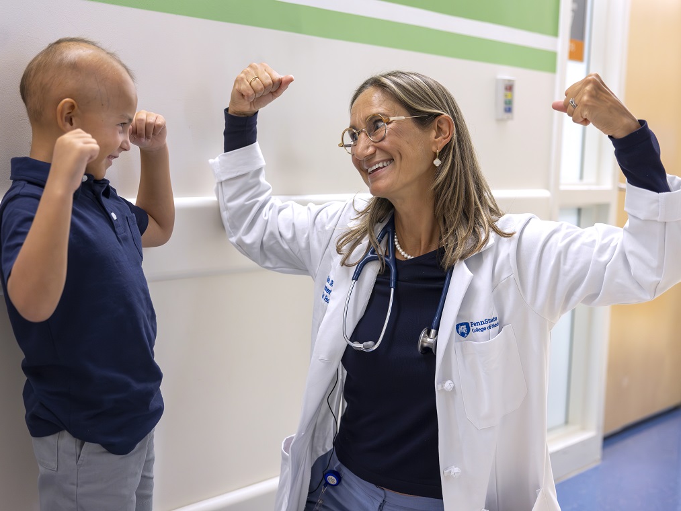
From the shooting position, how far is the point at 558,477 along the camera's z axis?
110 inches

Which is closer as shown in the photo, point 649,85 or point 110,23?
point 110,23

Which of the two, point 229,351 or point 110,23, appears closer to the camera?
point 110,23

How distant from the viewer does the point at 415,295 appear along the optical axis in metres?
1.50

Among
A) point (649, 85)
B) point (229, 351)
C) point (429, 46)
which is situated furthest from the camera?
point (649, 85)

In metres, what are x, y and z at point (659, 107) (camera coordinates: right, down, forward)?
(1.53, -0.71, 3.17)

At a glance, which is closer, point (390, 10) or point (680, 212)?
point (680, 212)

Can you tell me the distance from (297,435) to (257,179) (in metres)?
0.65

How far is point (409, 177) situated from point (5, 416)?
1.05m

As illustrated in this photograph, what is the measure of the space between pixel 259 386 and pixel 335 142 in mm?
768

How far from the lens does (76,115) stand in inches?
46.0

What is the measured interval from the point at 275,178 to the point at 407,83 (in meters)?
0.52

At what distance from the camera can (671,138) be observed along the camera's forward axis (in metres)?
3.27

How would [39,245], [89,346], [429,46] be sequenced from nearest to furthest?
[39,245]
[89,346]
[429,46]

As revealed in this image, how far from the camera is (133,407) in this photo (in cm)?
124

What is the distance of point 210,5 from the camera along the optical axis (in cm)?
165

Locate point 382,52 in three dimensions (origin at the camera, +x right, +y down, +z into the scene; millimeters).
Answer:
(130, -636, 2044)

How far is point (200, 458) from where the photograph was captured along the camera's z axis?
1781 millimetres

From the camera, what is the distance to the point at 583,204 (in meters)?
2.82

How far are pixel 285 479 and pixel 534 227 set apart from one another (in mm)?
835

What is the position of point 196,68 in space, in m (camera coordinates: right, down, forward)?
(-0.37, -0.48, 1.65)

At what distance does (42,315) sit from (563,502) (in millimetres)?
2205

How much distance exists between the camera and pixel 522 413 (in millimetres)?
1492
